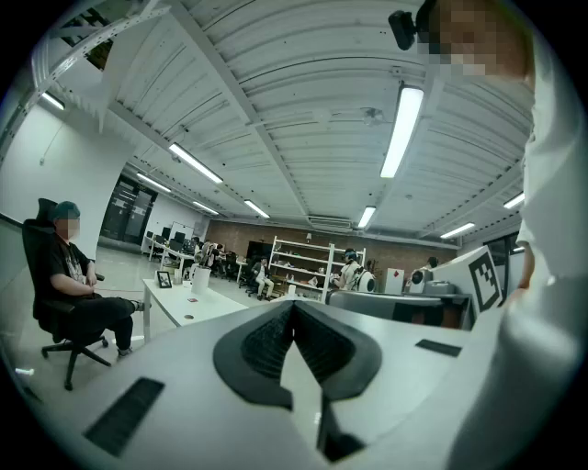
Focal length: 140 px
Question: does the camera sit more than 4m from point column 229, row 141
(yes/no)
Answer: no

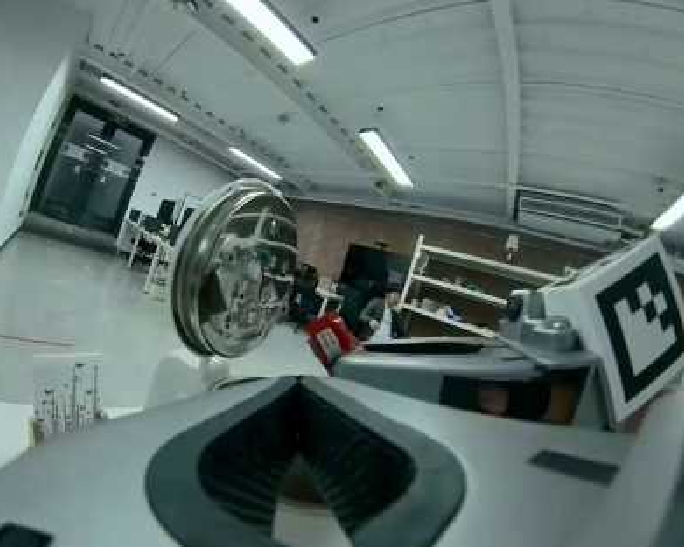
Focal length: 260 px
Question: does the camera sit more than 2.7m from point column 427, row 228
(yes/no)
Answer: yes

